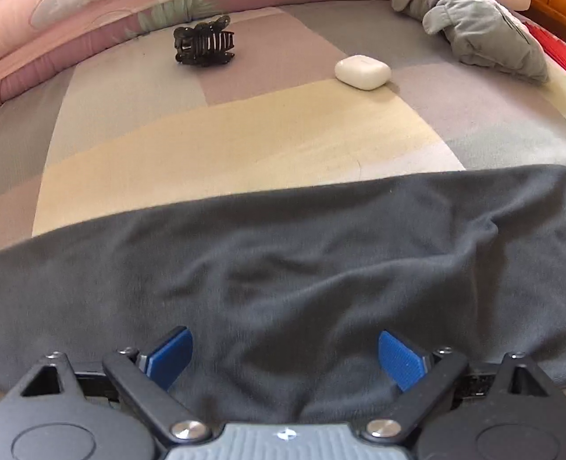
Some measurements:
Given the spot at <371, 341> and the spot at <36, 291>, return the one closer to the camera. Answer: spot at <371, 341>
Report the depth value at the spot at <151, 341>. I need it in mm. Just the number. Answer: 163
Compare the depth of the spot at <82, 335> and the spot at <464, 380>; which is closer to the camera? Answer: spot at <464, 380>
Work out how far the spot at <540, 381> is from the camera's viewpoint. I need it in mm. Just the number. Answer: 61
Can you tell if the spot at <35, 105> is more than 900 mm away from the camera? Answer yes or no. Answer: no
